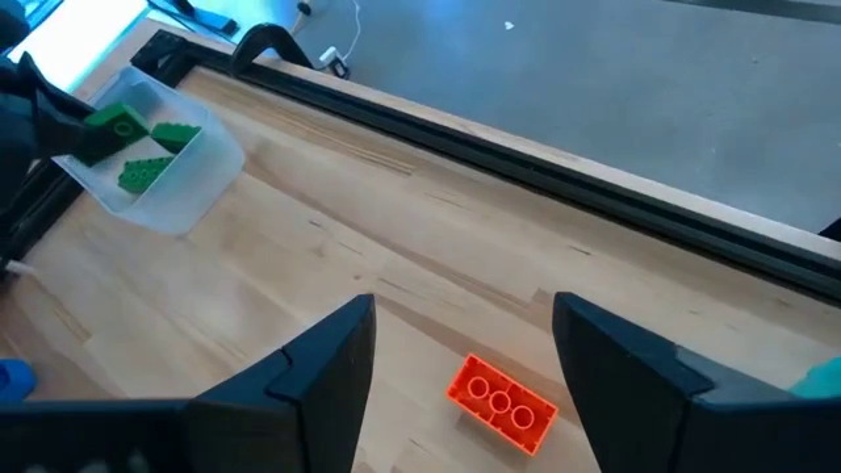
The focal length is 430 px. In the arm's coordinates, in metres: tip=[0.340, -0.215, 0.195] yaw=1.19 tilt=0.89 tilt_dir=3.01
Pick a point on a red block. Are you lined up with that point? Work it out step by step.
Red block: at (501, 397)
Going straight down, the gripper lands at: (533, 401)
Error right in the picture ≈ -0.019 m
Error up in the picture ≈ 0.003 m
Picture right, in the arm's axes = (cos(yaw), sin(yaw)) = (cos(1.19), sin(1.19)) = (0.372, 0.928)
Picture up, in the arm's axes = (-sin(yaw), cos(yaw)) = (-0.928, 0.372)
Move = error right × picture right + error up × picture up = -0.019 × (0.372, 0.928) + 0.003 × (-0.928, 0.372) = (-0.010, -0.017) m
Goal = tip + move = (0.340, -0.215) + (-0.010, -0.017) = (0.330, -0.232) m
Distance to move = √((-0.010)² + (-0.017)²) = 0.01972 m
Lined up (within 0.02 m)? 0.01972 < 0.02, so yes
